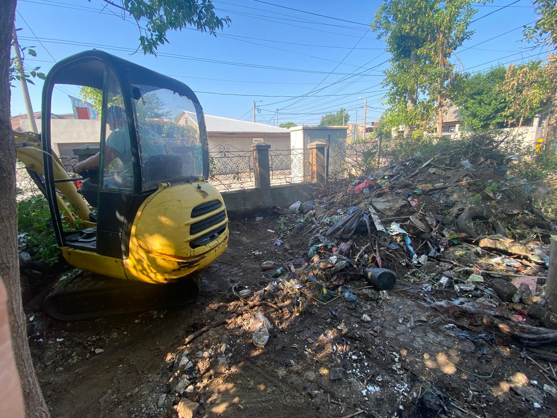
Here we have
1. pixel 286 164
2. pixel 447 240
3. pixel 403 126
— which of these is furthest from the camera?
pixel 403 126

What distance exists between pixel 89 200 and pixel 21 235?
1.91 metres

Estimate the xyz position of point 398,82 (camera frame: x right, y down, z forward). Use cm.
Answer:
(564, -597, 1180)

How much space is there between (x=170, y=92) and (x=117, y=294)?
2.40 metres

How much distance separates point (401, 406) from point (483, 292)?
2.21 meters

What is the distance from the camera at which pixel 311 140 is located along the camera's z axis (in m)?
11.9

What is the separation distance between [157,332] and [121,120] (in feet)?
7.27

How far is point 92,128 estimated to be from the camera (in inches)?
631

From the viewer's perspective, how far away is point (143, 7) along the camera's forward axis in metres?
3.07

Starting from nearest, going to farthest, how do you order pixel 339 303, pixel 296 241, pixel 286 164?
1. pixel 339 303
2. pixel 296 241
3. pixel 286 164

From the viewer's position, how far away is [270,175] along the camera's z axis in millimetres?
7301

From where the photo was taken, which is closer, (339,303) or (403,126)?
(339,303)

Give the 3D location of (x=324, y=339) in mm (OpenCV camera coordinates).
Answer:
(468, 1314, 2529)

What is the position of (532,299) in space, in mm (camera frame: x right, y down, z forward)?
(2900, 1037, 2869)

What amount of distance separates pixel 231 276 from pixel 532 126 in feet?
71.5

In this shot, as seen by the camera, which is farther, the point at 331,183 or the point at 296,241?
the point at 331,183

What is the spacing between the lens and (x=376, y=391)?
2.02 metres

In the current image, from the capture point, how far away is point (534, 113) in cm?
1105

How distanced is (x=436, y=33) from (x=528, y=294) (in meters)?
12.4

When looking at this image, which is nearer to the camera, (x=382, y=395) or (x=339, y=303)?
(x=382, y=395)

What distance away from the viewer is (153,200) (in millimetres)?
2312

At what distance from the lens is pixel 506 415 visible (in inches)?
71.8

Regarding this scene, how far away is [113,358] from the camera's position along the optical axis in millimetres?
2434
